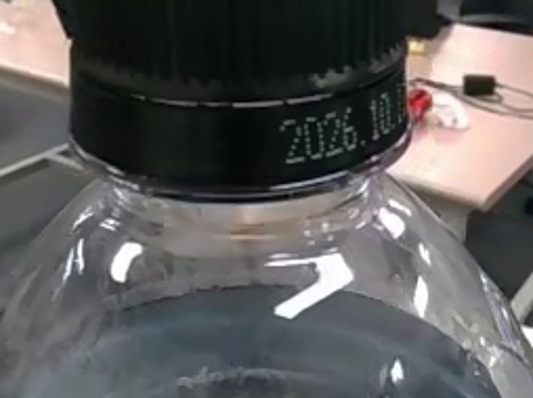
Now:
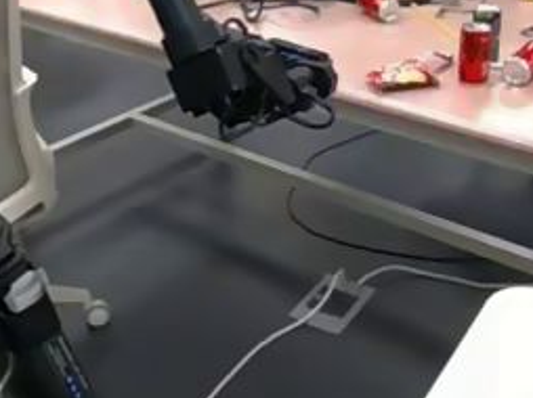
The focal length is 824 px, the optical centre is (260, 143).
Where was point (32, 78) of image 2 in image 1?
out of view
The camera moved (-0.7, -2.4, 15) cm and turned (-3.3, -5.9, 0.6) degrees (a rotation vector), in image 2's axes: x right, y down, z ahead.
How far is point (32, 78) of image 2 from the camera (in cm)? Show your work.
Same point in image 1: out of view, so can't triangulate
Depth by eye: about 185.3 cm
